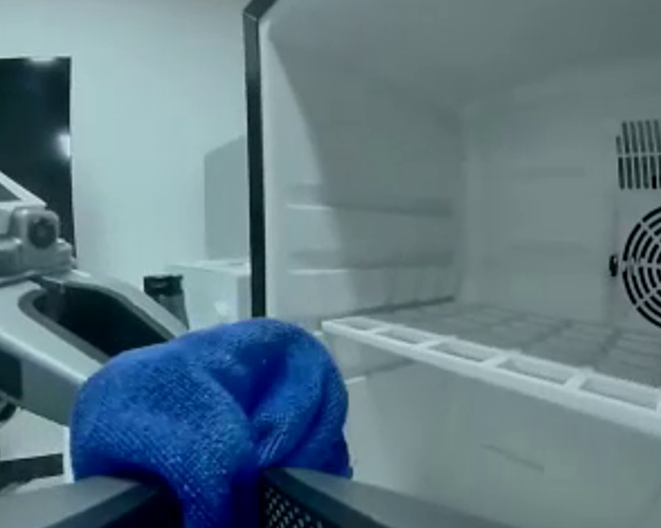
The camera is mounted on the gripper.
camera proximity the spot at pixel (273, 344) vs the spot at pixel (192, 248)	spot at pixel (273, 344)
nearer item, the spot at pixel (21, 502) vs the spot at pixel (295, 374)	spot at pixel (21, 502)
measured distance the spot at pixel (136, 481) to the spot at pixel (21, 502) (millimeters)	32
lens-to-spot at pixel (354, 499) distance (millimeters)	77
